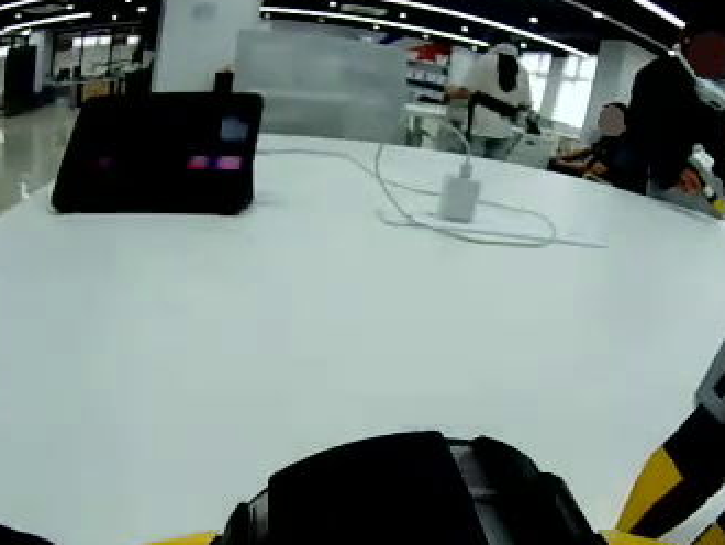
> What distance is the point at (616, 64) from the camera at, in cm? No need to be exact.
The point at (616, 64) sits about 531 centimetres away.
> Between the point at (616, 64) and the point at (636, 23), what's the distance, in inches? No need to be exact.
~31 inches
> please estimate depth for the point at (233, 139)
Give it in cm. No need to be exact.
I'd estimate 49 centimetres.
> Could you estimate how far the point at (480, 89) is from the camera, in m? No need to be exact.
Maybe 2.90 metres.
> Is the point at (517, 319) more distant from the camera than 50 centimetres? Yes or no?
no
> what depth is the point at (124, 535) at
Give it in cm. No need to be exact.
The depth is 14 centimetres.
